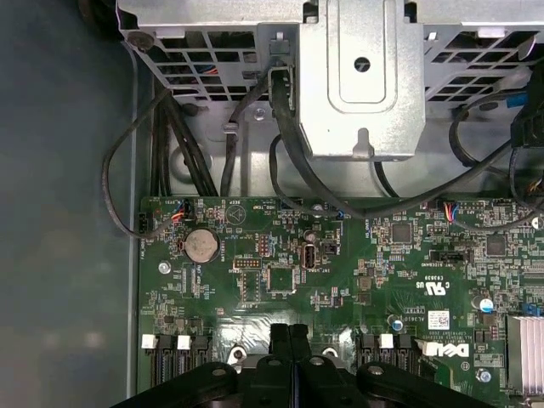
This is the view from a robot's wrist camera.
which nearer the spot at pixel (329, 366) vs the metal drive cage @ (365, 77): the spot at pixel (329, 366)
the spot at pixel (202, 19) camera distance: 0.134 m
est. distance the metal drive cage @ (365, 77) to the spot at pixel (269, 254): 0.118 m
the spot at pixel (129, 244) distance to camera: 0.202 m
